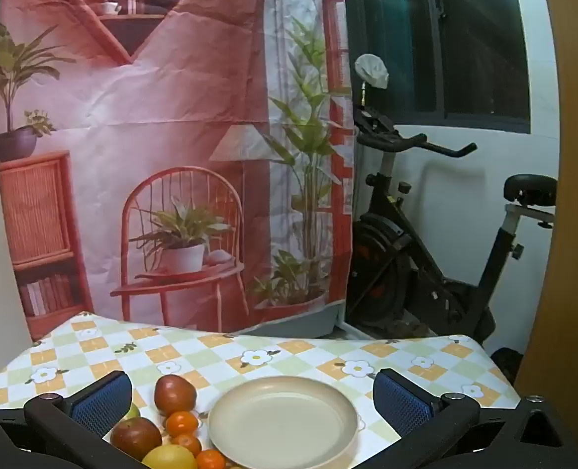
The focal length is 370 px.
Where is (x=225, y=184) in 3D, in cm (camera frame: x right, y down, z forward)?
(-20.4, -16.6, 118.5)

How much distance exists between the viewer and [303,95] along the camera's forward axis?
130.0cm

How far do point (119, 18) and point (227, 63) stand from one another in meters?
0.378

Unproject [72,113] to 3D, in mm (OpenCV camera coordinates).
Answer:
(-579, -357, 858)

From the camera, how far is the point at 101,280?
98.8cm

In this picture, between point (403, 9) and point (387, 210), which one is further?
point (403, 9)

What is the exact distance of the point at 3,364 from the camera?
1050mm

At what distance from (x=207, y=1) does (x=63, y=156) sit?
26.20 inches

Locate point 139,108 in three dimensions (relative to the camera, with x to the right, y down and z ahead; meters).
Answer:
(-0.421, -0.378, 0.973)

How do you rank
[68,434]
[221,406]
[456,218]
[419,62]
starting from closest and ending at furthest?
[68,434] < [221,406] < [456,218] < [419,62]

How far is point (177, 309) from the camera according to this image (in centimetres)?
115.4

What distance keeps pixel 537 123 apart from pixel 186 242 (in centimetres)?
136.4

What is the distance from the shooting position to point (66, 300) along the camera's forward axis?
92.4 centimetres

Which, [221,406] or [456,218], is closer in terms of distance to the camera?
[221,406]

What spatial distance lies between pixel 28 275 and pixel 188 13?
0.924 m

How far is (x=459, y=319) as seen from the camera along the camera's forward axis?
1.263 meters

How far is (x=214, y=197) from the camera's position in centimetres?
117.1

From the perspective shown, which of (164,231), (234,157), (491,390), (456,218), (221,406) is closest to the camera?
(221,406)

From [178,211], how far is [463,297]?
39.92 inches

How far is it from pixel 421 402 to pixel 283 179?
1.249 metres

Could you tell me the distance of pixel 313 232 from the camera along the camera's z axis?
1438 millimetres

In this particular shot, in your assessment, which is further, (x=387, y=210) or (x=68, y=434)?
(x=387, y=210)

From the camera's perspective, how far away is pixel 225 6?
1.051 metres
